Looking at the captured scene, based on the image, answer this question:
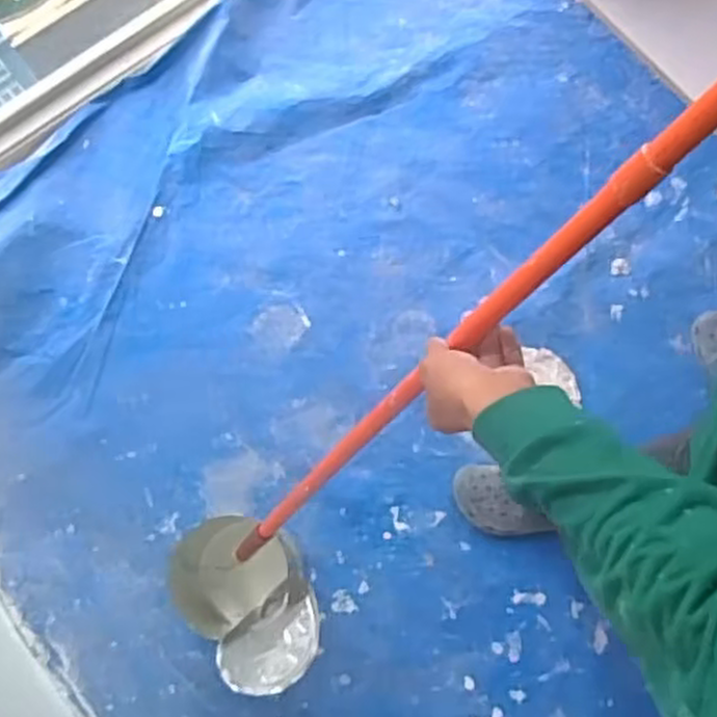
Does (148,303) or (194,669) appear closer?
(194,669)

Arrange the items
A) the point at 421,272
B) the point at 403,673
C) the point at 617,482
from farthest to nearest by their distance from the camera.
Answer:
1. the point at 421,272
2. the point at 403,673
3. the point at 617,482

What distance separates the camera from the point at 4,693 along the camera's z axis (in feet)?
4.14

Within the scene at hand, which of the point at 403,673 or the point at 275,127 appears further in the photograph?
the point at 275,127

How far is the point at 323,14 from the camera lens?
1.52 metres

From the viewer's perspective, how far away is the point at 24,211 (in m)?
1.43

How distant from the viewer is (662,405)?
134.0 cm

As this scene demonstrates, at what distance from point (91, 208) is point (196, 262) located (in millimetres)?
224

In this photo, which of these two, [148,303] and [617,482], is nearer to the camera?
[617,482]

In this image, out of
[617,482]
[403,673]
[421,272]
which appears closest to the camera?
[617,482]

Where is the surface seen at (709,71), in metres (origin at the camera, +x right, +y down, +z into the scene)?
(0.641, -0.525, 1.454)

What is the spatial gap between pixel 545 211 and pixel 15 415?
97.4 cm

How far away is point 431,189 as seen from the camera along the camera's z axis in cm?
143.9

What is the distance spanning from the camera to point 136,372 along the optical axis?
1.38 meters

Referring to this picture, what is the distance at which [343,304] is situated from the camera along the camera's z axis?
1.39 metres

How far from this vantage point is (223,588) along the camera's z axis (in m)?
1.21

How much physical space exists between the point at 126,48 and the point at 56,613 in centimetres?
100.0

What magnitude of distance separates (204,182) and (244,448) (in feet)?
1.59

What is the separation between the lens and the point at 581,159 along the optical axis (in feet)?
4.66

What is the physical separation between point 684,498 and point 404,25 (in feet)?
4.28

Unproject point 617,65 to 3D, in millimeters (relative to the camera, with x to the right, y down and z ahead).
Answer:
(480, -541, 1475)

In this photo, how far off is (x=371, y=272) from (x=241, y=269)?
22.6 cm

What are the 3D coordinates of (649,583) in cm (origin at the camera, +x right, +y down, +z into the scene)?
(14.7, 11.3, 40.8)
